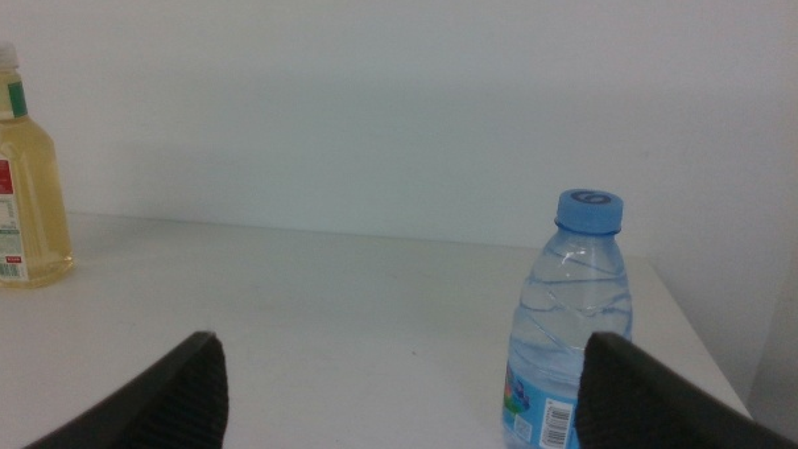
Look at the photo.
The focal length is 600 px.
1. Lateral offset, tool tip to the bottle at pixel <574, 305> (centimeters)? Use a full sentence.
The off-center distance of the bottle at pixel <574, 305> from the gripper centerline is 9.6 cm to the right.
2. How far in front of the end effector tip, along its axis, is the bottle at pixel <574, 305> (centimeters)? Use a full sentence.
Along the tool axis, the bottle at pixel <574, 305> sits beyond the tool tip by 17.4 cm.
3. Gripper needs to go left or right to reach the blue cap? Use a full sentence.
For alignment with the blue cap, the direction of travel is right.
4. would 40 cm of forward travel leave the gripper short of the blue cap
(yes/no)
no
